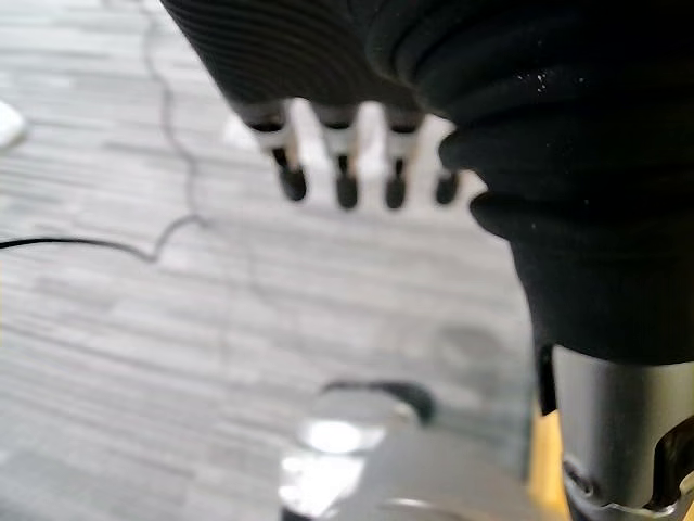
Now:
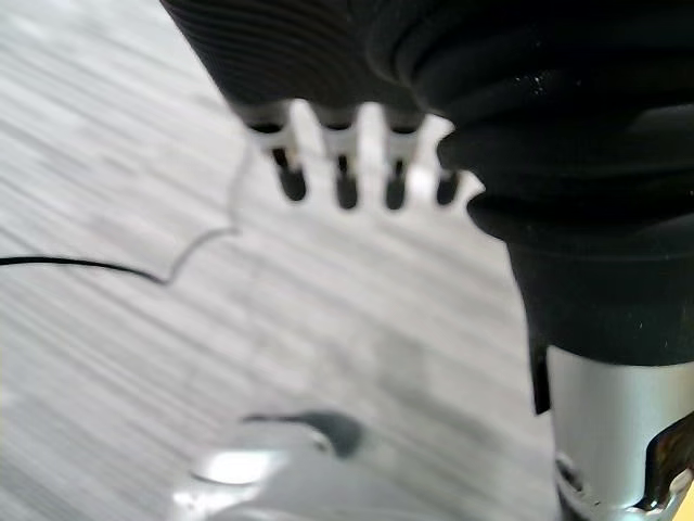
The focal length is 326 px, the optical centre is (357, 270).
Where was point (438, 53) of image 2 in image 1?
on the gripper
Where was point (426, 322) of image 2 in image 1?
[363, 285]
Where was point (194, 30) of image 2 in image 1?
on the gripper
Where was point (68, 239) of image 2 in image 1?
[22, 305]
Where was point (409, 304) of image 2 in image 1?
[343, 273]
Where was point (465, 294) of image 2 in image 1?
[397, 247]
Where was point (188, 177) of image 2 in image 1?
[112, 219]
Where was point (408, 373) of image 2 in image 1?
[354, 337]
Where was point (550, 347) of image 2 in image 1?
on the gripper
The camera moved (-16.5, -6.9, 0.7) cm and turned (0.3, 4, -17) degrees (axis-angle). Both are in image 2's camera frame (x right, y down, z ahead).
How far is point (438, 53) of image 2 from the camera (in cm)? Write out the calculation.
In image 1: it moves with the camera, so can't triangulate
Depth by eye: about 6.0 cm
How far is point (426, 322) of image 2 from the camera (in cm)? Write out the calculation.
In image 1: (363, 285)
Lens distortion: small
With the camera's turn undone = (363, 285) rotated by (-0.3, -4, 17) degrees = (336, 284)
Parallax in x = 336 - 426 = -90 px
Pixels from centre = 336 - 357 = -21 px
Depth = (focal length * move right - pixels from centre * move ahead) / parallax = (326 * (-16.5) - (-21) * 0.7) / (-90) = (-5379 - (-14.7)) / (-90) = -5364.3 / (-90) = 59.6 cm
